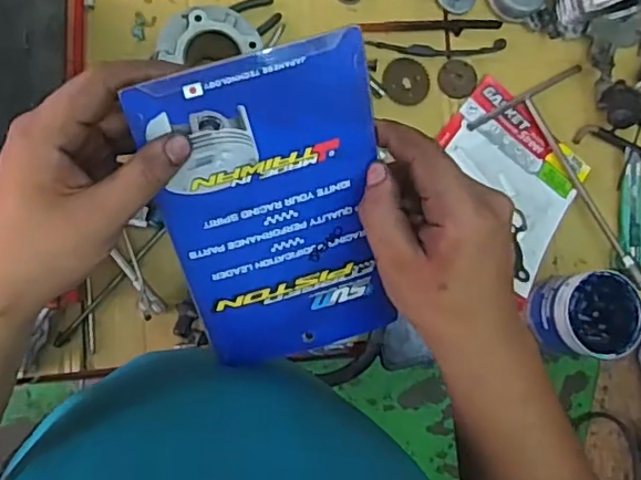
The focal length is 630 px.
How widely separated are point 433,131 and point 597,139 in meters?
0.234

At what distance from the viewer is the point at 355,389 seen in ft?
4.906

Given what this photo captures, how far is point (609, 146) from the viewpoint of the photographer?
862 mm

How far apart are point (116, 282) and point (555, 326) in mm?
521

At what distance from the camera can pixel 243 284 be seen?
380 millimetres

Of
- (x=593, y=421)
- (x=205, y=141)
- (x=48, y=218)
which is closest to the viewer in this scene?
(x=48, y=218)

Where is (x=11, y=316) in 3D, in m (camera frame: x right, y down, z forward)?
(-0.154, 0.038, 0.306)

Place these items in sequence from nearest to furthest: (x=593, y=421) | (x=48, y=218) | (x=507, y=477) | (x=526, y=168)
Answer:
(x=48, y=218)
(x=507, y=477)
(x=526, y=168)
(x=593, y=421)

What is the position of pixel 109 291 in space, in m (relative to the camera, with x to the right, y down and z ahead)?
(-0.242, 0.059, 0.706)

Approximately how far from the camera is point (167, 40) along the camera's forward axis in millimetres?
657

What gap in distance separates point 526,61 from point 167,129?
0.664m

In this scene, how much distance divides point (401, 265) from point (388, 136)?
7.2cm

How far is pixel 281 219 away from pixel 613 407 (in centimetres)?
155.8

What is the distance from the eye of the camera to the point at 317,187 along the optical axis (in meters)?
0.358

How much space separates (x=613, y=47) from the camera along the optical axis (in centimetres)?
87.1

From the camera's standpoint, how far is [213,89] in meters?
0.311

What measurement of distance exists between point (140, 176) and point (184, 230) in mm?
57

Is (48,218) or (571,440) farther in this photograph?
(571,440)

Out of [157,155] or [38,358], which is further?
[38,358]

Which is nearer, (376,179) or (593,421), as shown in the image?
(376,179)

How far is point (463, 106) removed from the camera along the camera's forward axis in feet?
2.703

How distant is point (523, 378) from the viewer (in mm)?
383

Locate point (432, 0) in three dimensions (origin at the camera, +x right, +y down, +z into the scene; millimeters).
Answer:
(144, -311, 821)
